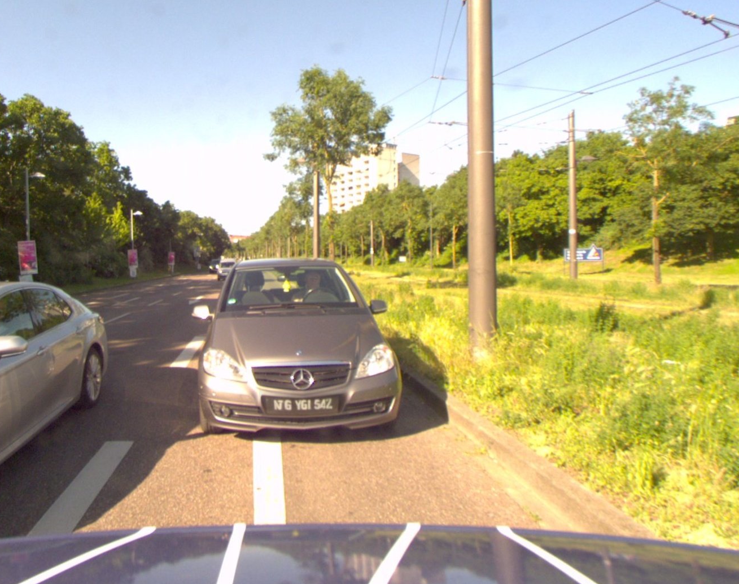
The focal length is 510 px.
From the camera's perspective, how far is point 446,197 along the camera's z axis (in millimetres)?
40002

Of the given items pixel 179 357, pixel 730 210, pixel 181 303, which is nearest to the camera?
pixel 179 357

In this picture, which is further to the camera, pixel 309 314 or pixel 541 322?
pixel 541 322

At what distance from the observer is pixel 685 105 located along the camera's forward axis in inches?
848

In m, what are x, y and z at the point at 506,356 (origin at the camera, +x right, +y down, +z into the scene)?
(1.43, 0.73, 6.54)

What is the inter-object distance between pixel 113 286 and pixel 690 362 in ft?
109

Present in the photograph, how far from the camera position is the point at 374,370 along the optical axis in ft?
14.9

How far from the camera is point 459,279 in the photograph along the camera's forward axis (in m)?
29.4

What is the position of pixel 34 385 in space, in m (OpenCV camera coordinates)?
(-2.74, 0.79, 3.71)

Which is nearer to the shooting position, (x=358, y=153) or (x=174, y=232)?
(x=358, y=153)

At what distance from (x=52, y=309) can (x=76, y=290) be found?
25882mm

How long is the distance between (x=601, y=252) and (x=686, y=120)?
24.0 m

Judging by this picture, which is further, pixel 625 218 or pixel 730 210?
pixel 625 218

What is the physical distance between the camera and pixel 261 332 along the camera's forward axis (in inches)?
185

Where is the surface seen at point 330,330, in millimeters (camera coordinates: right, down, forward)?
(-415, 353, 4815)

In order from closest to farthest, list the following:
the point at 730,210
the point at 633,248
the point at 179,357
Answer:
the point at 179,357
the point at 730,210
the point at 633,248

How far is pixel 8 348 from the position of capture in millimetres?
3668

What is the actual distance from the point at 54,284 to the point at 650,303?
98.4 ft

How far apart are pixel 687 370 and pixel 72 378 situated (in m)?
6.65

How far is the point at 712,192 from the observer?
131 feet

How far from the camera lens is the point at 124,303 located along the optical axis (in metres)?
20.1

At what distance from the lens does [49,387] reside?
398 centimetres

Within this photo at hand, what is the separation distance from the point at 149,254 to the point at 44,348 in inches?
2538
